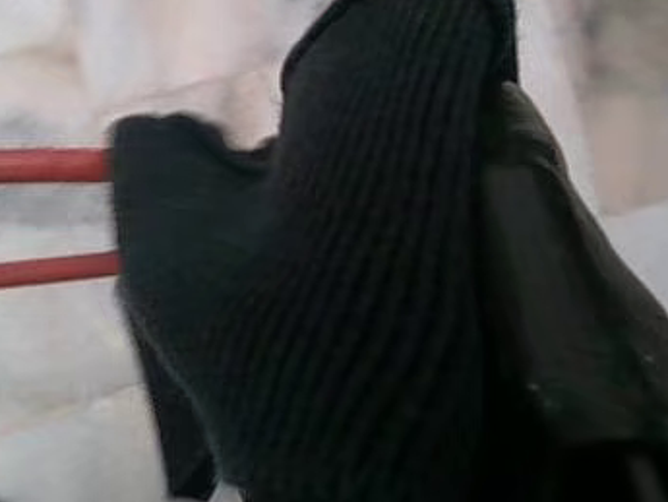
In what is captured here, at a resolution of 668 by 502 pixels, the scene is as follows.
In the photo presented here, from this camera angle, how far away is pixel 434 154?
6.4 cm

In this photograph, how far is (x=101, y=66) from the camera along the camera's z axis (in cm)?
89.4

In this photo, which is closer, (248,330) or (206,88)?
(248,330)

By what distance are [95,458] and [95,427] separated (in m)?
0.028

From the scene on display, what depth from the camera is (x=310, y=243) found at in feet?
0.211

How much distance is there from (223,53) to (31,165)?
29.40 inches

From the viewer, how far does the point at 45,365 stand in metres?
0.796

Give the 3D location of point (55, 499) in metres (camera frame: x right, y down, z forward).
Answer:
(-0.261, 0.229, 0.760)

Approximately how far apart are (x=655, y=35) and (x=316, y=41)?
948 mm

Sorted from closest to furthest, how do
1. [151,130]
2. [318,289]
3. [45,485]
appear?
[318,289] < [151,130] < [45,485]

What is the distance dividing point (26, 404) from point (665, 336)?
80.4cm

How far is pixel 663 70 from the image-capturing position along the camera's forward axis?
90.3 centimetres

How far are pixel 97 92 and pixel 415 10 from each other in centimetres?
87.5

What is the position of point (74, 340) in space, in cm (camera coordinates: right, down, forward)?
(-26.1, 8.8, 80.3)

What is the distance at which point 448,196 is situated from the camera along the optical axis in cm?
6.3

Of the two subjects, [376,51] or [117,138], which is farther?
[117,138]

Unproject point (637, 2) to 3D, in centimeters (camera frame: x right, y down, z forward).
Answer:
(36.8, -30.0, 93.0)

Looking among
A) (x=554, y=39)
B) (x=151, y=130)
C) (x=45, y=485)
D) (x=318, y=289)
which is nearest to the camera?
(x=318, y=289)

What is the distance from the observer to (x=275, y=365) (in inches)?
2.43

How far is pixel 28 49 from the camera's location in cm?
90.2

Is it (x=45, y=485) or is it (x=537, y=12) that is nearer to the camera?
(x=45, y=485)

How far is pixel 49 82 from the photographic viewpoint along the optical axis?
888 millimetres

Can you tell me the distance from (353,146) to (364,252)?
0.010m
